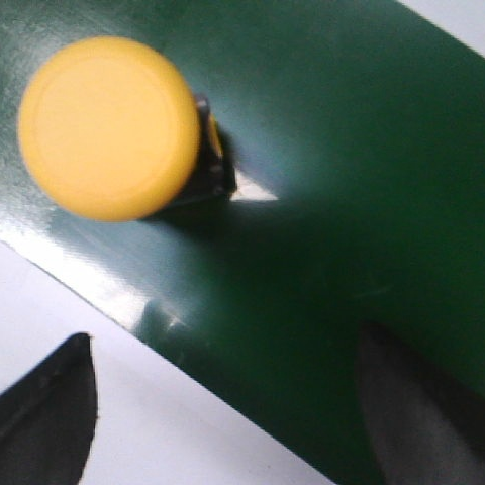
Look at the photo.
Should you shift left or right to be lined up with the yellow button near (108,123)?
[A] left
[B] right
A
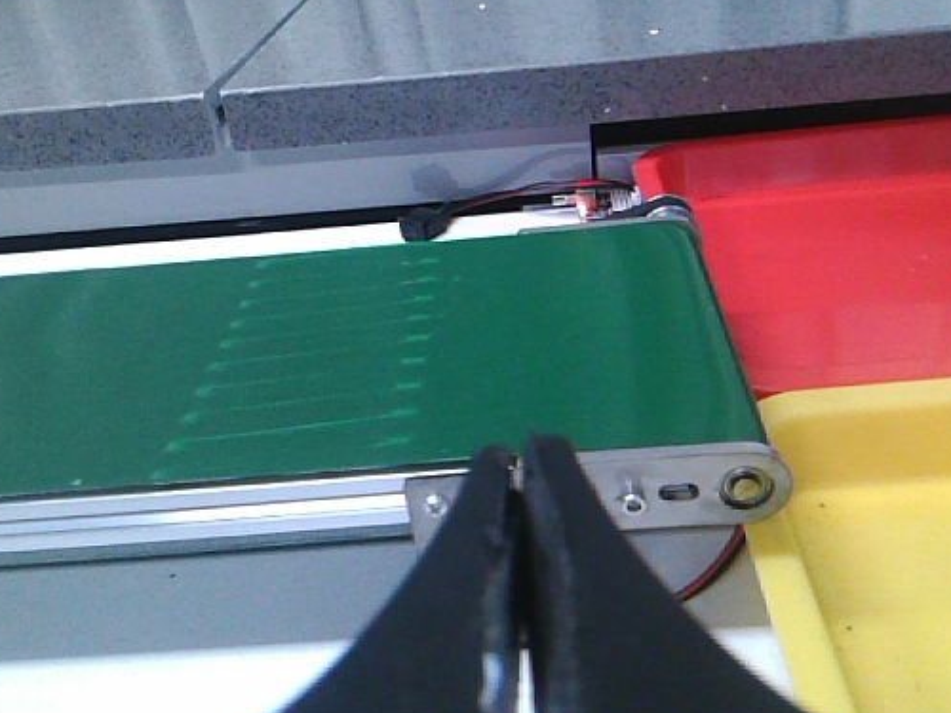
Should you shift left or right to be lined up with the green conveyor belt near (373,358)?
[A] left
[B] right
A
